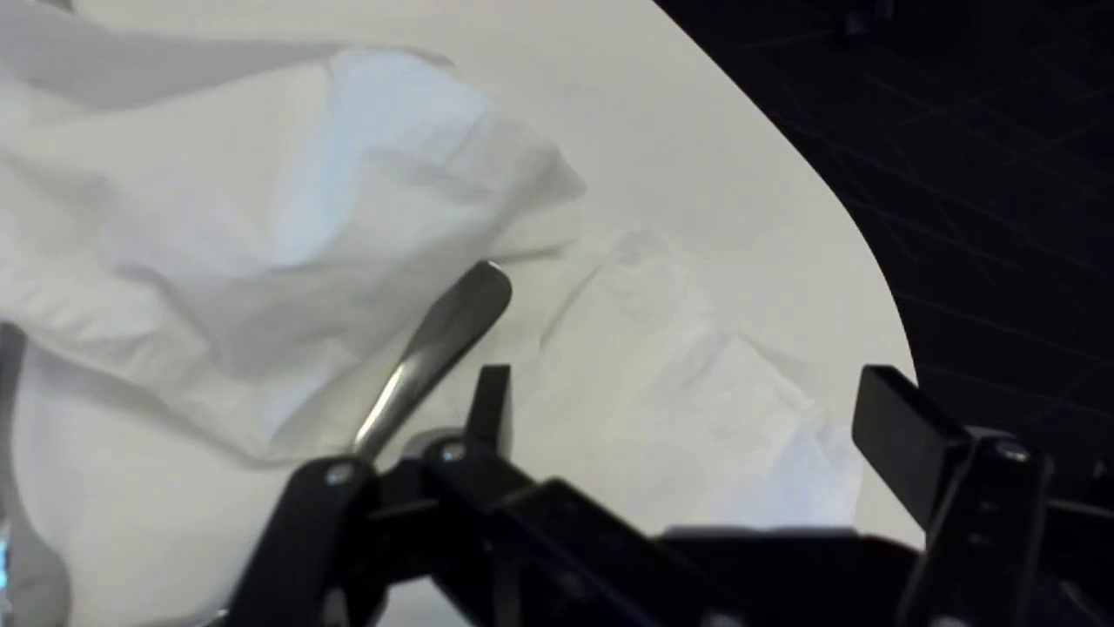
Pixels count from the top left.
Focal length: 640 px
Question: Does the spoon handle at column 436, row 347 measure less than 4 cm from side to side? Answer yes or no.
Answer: yes

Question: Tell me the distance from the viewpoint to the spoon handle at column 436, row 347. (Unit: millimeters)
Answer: 187 mm

